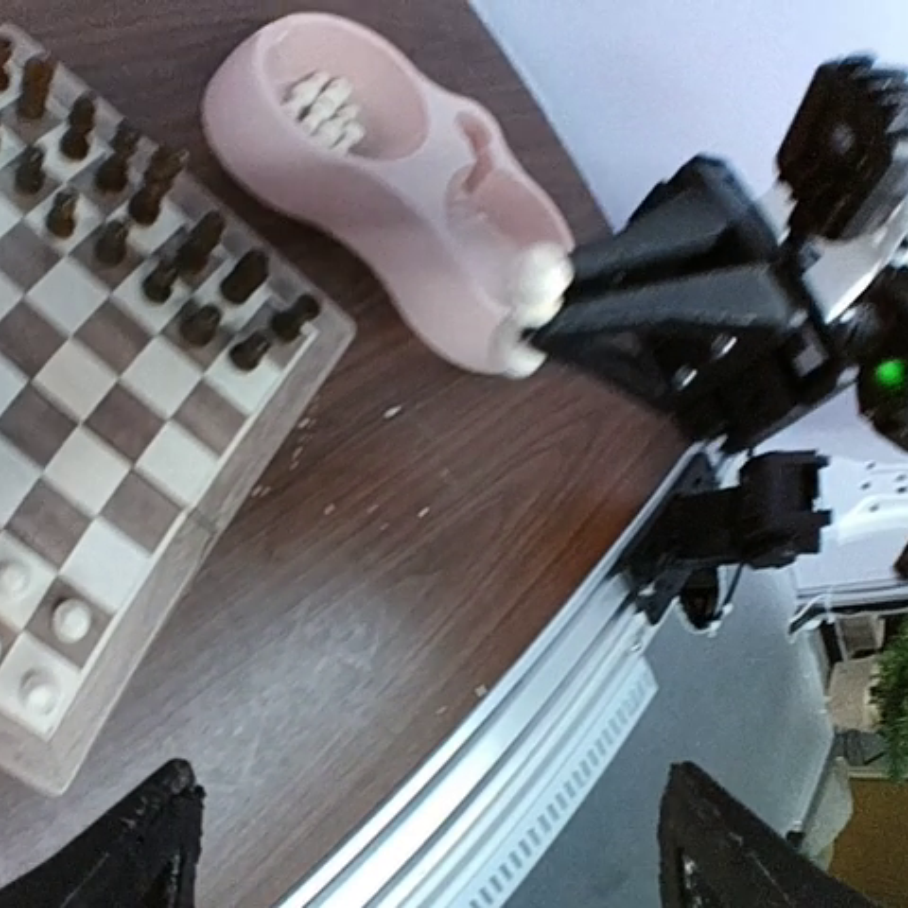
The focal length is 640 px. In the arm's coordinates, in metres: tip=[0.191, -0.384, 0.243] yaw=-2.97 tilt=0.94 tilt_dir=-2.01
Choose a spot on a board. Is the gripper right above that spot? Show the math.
Board: at (2, 369)
Spot straight below the gripper: (135, 698)
Error right in the picture ≈ -0.084 m
Error up in the picture ≈ 0.134 m
Picture right, in the arm's axes = (cos(yaw), sin(yaw)) = (cos(-2.97), sin(-2.97)) = (-0.985, -0.171)
Picture up, in the arm's axes = (-sin(yaw), cos(yaw)) = (0.171, -0.985)
Move = error right * picture right + error up * picture up = -0.084 * (-0.985, -0.171) + 0.134 * (0.171, -0.985) = (0.106, -0.118) m
Target = tip + move = (0.191, -0.384) + (0.106, -0.118) = (0.297, -0.502) m
Distance to move = sqrt(0.106^2 + (-0.118)^2) = 0.159 m
Lined up (within 0.02 m)? 0.159 >= 0.02, so no
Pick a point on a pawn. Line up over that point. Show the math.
Pawn: at (61, 218)
Spot straight below the gripper: (135, 698)
Error right in the picture ≈ -0.077 m
Error up in the picture ≈ 0.210 m
Picture right, in the arm's axes = (cos(yaw), sin(yaw)) = (cos(-2.97), sin(-2.97)) = (-0.985, -0.171)
Picture up, in the arm's axes = (-sin(yaw), cos(yaw)) = (0.171, -0.985)
Move = error right * picture right + error up * picture up = -0.077 * (-0.985, -0.171) + 0.210 * (0.171, -0.985) = (0.112, -0.194) m
Target = tip + move = (0.191, -0.384) + (0.112, -0.194) = (0.303, -0.578) m
Distance to move = sqrt(0.112^2 + (-0.194)^2) = 0.224 m
Lined up before the move (within 0.02 m)? 0.224 >= 0.02, so no
